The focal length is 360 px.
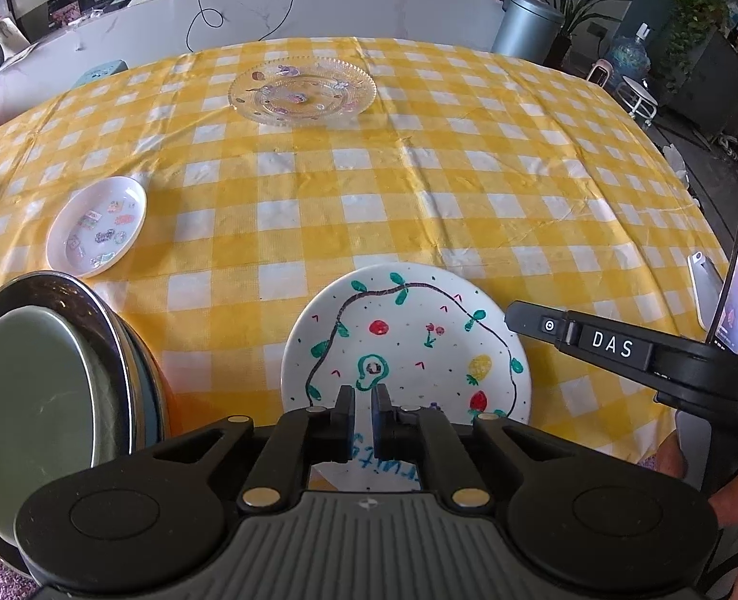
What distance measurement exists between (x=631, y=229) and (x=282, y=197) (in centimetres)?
35.7

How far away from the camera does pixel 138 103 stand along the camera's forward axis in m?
0.301

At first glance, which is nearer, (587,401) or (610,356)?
(610,356)

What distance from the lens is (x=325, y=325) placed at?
0.664 feet

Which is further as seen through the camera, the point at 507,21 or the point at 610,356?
the point at 507,21

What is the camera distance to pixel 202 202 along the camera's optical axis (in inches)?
9.64

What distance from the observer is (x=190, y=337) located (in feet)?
0.649

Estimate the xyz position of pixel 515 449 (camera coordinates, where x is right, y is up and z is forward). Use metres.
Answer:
(0.036, -0.036, 0.076)

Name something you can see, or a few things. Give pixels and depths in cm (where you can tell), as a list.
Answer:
- small white sticker plate (98,226): 22.0 cm
- clear glass plate (301,92)
- vine (406,285): 22.1 cm
- phone (732,305)

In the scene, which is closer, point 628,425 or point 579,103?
point 628,425

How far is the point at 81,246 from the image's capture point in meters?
0.211

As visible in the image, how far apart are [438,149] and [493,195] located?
0.068 m

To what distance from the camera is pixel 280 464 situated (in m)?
0.072

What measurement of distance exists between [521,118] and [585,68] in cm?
205.4

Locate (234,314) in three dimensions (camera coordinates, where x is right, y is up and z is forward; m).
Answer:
(-0.083, -0.009, 0.209)

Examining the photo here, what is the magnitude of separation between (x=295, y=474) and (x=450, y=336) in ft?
0.527

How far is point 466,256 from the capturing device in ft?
0.829

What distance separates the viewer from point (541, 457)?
0.255 ft
